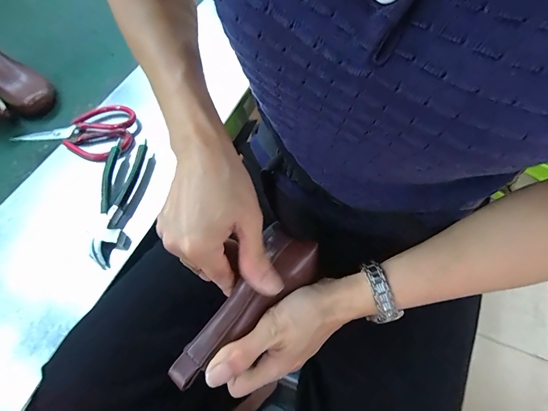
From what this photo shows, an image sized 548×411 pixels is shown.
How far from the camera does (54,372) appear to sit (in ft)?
1.072

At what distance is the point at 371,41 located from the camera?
0.436 feet

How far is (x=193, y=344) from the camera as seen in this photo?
24.5cm

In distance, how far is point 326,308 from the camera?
265mm

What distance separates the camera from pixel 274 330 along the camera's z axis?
0.252 meters

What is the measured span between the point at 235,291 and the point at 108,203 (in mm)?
265

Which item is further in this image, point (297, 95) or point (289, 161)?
point (289, 161)

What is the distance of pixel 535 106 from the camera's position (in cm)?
12.4

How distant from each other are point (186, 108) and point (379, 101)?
0.489 feet

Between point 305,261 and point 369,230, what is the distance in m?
0.102

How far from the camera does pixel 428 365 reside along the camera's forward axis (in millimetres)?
344

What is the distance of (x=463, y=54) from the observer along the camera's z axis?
0.409 ft

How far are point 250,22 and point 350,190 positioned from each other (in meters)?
0.160

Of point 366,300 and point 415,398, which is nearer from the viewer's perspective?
point 366,300

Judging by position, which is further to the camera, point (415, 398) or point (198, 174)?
point (415, 398)

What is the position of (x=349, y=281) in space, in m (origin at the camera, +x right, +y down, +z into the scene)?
(0.065, 0.065, 0.273)

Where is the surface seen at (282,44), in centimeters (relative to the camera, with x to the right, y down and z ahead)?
(0.4, -7.7, 15.3)

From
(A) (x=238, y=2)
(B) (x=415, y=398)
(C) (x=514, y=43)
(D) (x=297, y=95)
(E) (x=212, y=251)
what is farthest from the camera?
(B) (x=415, y=398)

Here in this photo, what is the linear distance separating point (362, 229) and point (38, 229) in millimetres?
455

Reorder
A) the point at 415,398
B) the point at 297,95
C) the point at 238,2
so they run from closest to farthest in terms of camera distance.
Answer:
the point at 238,2 < the point at 297,95 < the point at 415,398

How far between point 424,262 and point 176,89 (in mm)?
240

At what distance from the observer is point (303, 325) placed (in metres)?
0.257

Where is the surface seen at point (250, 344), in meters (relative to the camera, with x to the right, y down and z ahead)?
(-0.018, 0.105, 0.242)
